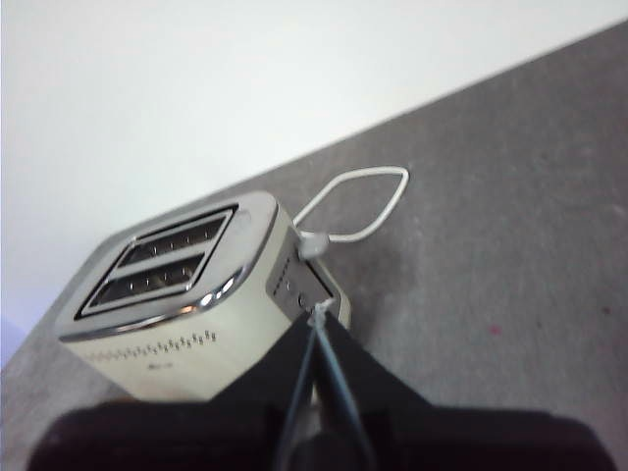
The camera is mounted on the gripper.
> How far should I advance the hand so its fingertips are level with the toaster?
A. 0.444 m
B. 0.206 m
B. 0.206 m
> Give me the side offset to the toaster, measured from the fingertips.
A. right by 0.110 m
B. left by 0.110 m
B. left by 0.110 m
